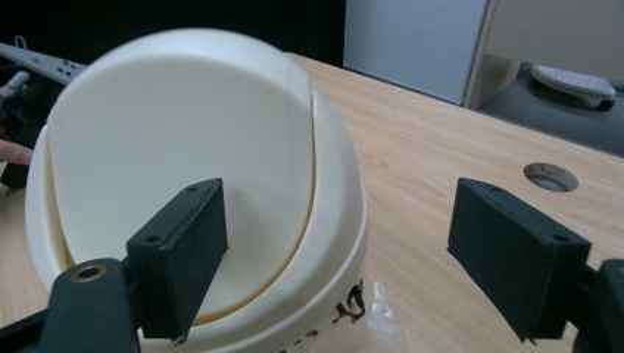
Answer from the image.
Prompt: How long would a straight line from the spot at pixel [439, 153] to the domed bin near [161, 146] be?
Response: Close to 0.333 m.

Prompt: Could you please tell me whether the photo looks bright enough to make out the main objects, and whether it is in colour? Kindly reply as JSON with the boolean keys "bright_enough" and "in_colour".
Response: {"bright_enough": true, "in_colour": true}

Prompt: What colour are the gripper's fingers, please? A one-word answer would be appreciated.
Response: Black

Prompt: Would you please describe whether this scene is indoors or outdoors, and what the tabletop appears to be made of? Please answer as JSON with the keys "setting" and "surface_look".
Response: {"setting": "indoors", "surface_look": "light wood grain"}

